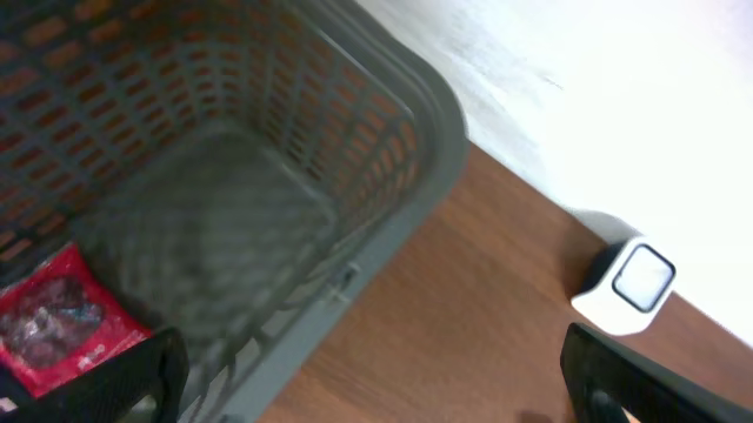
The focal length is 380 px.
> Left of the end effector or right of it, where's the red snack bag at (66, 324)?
Left
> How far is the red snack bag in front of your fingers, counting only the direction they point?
Approx. 20.0 centimeters
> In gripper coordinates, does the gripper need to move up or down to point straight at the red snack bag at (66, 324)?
Down
